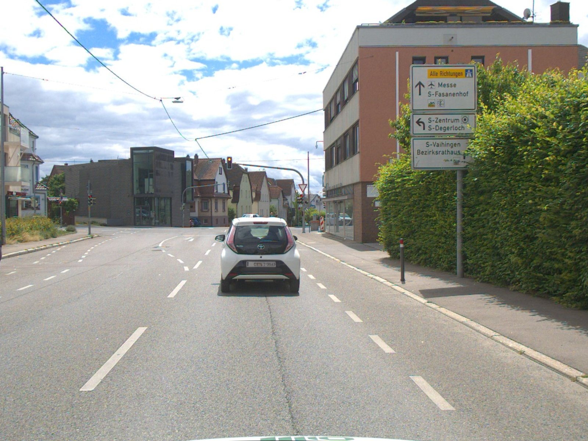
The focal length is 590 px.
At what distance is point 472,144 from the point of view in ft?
44.2

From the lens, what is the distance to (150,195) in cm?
7579

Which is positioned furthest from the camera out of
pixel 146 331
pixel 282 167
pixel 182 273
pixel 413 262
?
pixel 282 167

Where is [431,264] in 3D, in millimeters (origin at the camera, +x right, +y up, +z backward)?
(3712, -1122, -16136)

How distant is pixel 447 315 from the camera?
9300mm

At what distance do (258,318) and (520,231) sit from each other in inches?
196

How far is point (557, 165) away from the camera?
9212 millimetres

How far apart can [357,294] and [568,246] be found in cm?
401

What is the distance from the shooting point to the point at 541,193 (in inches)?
370

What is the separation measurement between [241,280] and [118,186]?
69650 mm

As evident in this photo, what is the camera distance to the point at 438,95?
1340cm

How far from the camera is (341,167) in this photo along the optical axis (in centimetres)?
3673

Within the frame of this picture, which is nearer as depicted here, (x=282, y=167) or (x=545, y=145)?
(x=545, y=145)

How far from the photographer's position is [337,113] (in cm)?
3961

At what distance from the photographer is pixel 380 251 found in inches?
928

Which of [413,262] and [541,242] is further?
[413,262]

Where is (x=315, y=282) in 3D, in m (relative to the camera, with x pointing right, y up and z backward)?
(0.49, -1.36, -13.67)

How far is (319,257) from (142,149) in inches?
2305

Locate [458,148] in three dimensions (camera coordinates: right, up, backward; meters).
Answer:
(3.71, 1.55, -13.46)

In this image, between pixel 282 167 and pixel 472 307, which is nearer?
pixel 472 307

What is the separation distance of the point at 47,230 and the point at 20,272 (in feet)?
68.2

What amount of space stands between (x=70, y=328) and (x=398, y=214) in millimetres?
12446

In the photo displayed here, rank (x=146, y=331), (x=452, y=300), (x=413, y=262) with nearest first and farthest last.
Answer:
(x=146, y=331) → (x=452, y=300) → (x=413, y=262)
